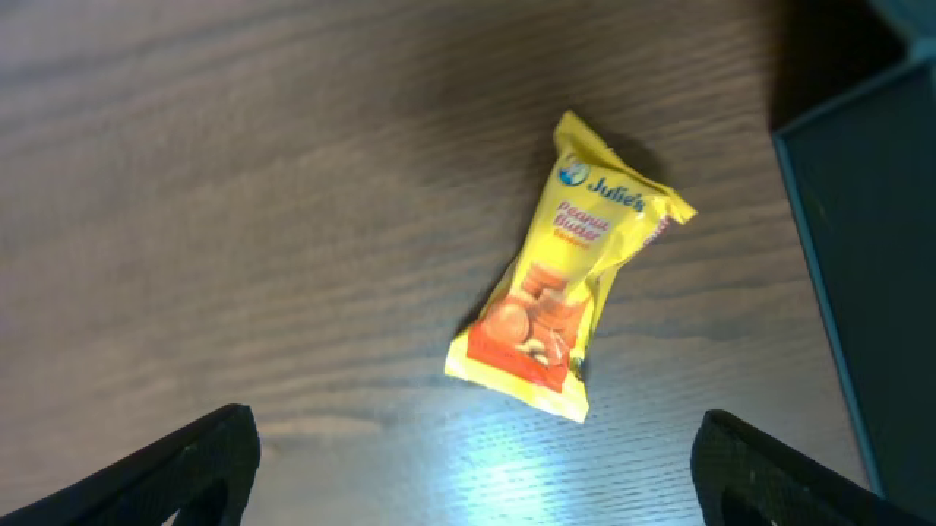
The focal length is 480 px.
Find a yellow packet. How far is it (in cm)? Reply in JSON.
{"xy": [606, 209], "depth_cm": 18.6}
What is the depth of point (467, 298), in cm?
22.5
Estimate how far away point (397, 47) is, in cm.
22.5
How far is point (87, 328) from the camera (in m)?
0.256
